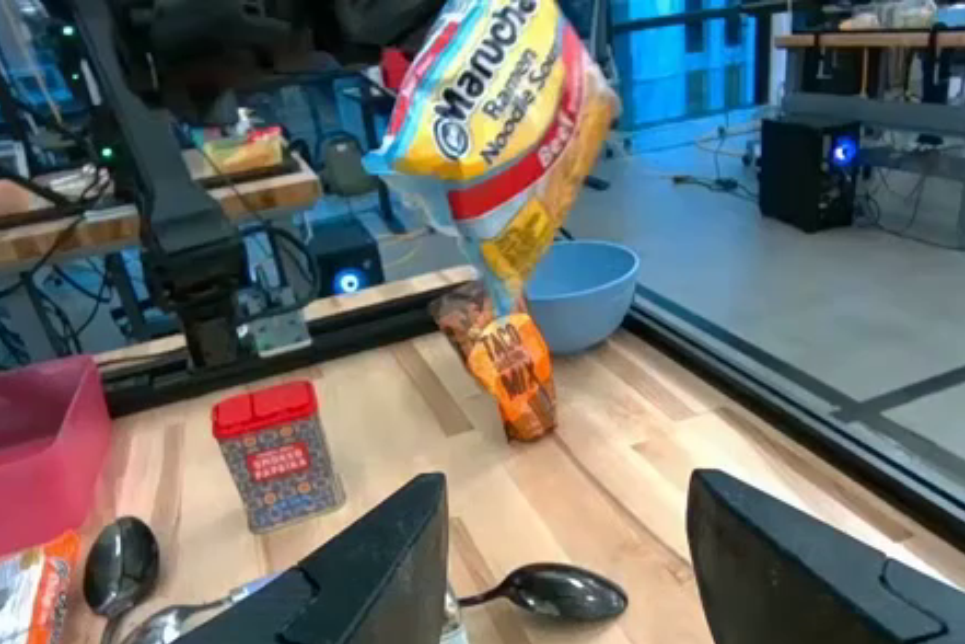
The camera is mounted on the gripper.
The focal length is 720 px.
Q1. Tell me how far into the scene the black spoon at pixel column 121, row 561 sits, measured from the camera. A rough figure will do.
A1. Around 17 inches.

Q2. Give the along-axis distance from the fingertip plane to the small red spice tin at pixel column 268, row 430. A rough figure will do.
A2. That'd be 12 inches.

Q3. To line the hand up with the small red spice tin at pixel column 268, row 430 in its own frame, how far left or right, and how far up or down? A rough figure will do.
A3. Move 7 inches left and 5 inches down.

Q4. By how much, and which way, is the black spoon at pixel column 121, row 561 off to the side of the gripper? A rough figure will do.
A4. 10 inches left, approximately.

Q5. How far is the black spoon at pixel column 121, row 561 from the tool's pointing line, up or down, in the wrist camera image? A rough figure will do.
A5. You need 8 inches down.

